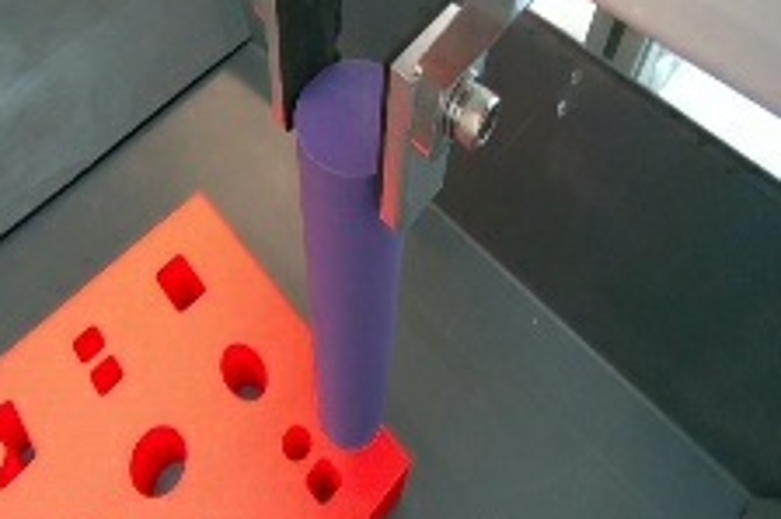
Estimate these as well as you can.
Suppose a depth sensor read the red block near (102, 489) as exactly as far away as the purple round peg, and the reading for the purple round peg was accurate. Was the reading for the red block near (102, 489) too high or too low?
Too low

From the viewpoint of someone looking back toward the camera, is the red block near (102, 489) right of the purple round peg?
Yes

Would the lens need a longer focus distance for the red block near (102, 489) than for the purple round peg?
Yes

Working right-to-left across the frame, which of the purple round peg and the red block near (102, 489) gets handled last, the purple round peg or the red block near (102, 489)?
The red block

